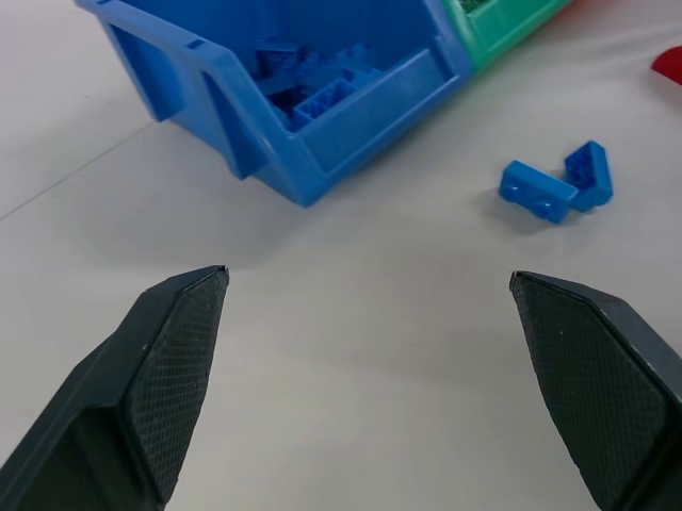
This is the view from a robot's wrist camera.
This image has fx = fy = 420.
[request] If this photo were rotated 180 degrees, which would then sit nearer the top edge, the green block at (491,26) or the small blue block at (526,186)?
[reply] the small blue block
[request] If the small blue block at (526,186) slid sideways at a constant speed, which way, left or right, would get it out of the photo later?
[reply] left
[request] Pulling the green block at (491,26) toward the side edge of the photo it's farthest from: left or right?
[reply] left
